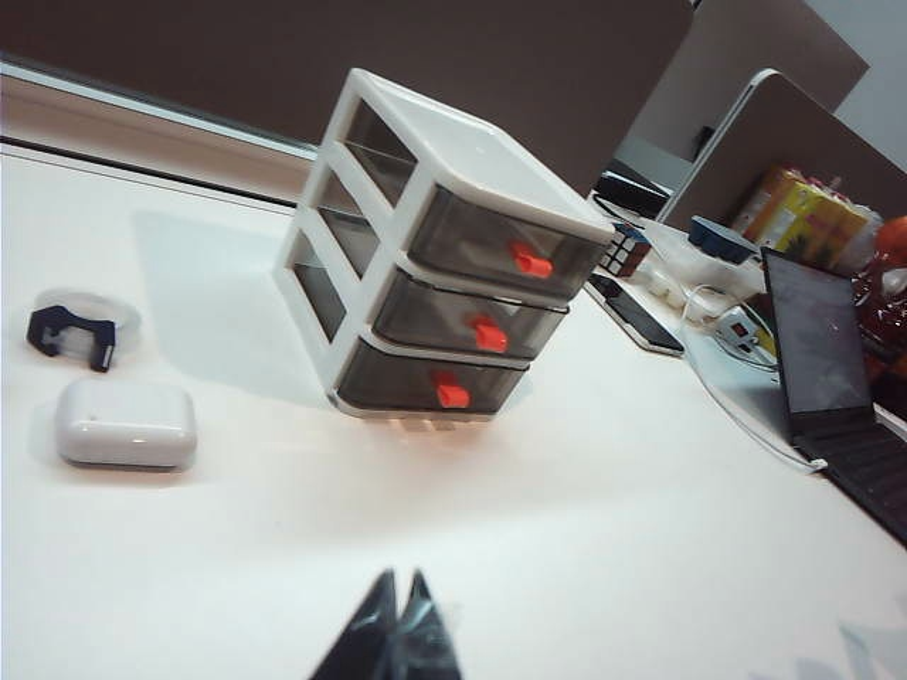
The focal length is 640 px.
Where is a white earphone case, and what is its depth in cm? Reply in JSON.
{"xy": [125, 424], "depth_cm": 28.0}
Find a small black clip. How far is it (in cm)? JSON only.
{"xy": [68, 330], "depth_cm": 32.1}
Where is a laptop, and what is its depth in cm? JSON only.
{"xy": [822, 367], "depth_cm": 79.2}
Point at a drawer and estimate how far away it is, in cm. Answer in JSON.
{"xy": [441, 262], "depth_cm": 34.3}
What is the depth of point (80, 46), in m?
0.55
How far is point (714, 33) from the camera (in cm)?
120.9
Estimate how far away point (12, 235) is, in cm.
38.1
